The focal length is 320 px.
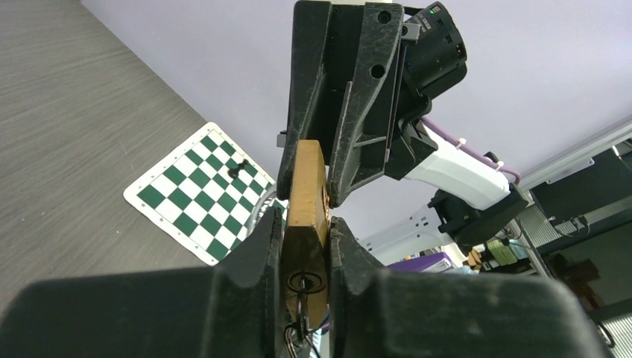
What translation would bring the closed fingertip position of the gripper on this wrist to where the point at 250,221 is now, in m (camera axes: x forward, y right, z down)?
(0.543, -0.137, 0.072)

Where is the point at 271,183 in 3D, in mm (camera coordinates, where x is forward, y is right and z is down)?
(843, -116, 11)

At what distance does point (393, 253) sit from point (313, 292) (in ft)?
1.56

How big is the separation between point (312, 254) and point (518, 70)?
2.459ft

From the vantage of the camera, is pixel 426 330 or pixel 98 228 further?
pixel 98 228

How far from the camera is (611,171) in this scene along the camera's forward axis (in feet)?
2.69

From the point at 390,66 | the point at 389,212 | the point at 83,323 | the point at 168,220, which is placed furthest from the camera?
the point at 389,212

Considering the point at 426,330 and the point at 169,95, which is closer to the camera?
the point at 426,330

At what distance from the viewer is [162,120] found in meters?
0.68

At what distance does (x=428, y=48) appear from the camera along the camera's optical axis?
0.26m

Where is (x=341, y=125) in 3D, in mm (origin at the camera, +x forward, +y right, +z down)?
(158, 13, -26)

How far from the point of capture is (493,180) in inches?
16.60

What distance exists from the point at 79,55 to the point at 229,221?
16.77 inches

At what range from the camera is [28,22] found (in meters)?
0.56

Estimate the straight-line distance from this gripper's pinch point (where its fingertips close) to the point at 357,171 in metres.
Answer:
0.06

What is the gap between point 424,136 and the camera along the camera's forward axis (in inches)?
13.36

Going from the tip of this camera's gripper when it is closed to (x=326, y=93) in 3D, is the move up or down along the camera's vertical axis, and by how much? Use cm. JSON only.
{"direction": "up", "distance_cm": 7.0}

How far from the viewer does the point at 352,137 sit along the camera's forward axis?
15.8cm

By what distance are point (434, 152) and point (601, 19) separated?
1.809 feet

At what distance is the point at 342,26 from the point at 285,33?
0.57 metres

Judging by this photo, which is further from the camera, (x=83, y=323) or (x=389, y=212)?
(x=389, y=212)

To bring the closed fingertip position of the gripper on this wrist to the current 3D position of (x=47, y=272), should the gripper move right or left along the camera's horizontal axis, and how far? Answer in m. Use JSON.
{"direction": "left", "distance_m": 0.324}

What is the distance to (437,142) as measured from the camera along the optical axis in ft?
1.20

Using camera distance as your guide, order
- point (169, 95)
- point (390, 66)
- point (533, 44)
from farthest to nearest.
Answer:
point (169, 95), point (533, 44), point (390, 66)

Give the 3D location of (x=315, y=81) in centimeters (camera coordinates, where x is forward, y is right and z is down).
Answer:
(17.6, 0.0, -5.4)

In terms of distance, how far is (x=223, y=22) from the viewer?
710mm

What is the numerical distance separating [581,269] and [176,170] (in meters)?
5.18
